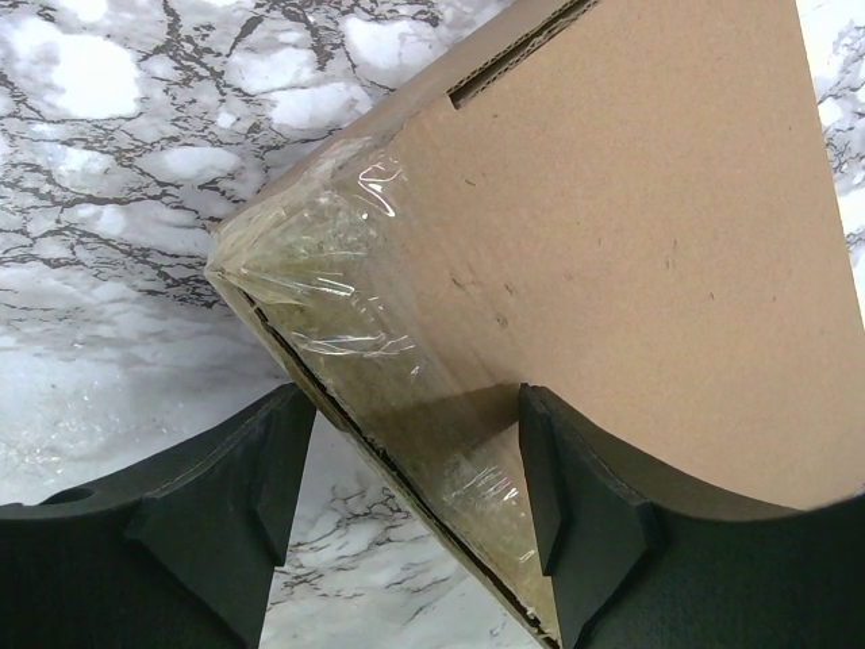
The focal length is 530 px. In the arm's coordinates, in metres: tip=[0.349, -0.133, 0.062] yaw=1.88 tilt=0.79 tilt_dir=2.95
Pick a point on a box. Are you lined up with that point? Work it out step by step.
Box: pixel (587, 210)
Spot straight below the gripper: (413, 398)
Error right in the picture ≈ 0.045 m
Error up in the picture ≈ 0.052 m
Picture right, in the arm's axes = (cos(yaw), sin(yaw)) = (cos(1.88), sin(1.88)) = (-0.304, 0.953)
Picture up, in the arm's axes = (-sin(yaw), cos(yaw)) = (-0.953, -0.304)
Move = error right * picture right + error up * picture up = 0.045 * (-0.304, 0.953) + 0.052 * (-0.953, -0.304) = (-0.063, 0.027) m
New position = tip + move = (0.349, -0.133) + (-0.063, 0.027) = (0.286, -0.106) m
Length of the move = sqrt((-0.063)^2 + 0.027^2) = 0.069 m
Lined up (within 0.02 m)? 0.069 >= 0.02, so no
